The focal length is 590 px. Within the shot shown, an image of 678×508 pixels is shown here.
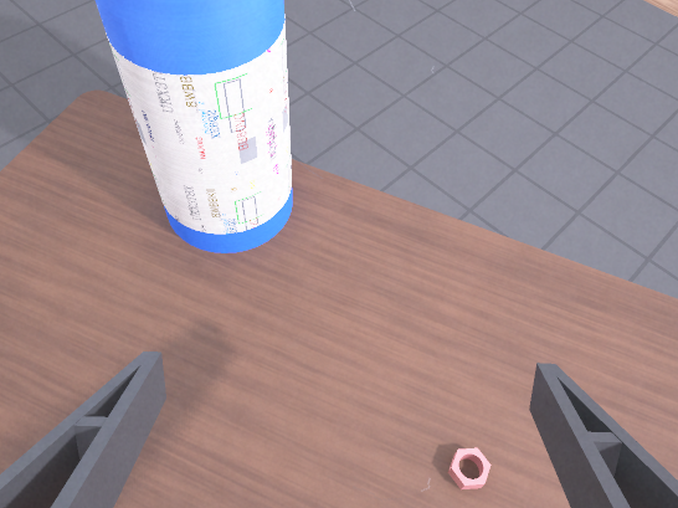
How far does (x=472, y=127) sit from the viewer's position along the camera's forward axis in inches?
12.75

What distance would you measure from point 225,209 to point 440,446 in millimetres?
127

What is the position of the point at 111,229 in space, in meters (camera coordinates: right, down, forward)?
(-0.106, -0.012, 0.277)

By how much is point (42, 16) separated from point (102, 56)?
56 mm

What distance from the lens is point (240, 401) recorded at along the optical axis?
0.765 ft

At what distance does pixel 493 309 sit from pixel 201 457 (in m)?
0.135

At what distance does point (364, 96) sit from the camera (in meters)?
0.334

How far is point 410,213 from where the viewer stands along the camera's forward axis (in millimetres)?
289

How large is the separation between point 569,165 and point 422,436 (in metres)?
0.168

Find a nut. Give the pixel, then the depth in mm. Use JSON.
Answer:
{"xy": [477, 460], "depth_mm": 220}

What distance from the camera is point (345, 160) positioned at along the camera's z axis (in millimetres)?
307

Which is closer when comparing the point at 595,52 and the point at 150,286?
the point at 150,286

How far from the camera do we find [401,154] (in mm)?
310

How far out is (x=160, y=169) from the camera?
235 millimetres

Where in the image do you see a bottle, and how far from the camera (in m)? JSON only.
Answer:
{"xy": [203, 68], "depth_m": 0.187}

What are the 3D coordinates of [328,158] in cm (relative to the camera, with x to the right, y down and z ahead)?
(-0.5, -5.0, 30.7)

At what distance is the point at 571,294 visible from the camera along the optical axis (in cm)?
26.6
